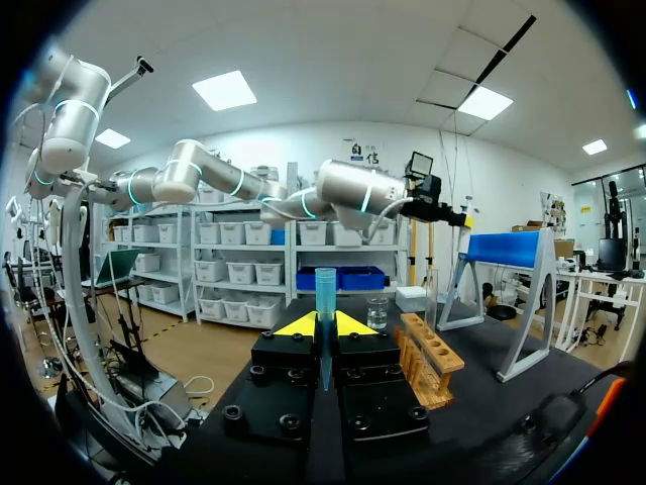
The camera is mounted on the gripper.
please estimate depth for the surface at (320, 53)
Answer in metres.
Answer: 1.356 m.
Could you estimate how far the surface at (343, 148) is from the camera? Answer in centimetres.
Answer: 258.9 cm.
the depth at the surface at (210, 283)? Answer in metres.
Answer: 2.045 m.
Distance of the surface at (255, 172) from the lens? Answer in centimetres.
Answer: 211.0 cm.
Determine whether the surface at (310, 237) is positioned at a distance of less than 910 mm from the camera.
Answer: Nope.
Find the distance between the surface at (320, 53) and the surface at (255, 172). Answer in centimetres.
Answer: 138.5 cm.
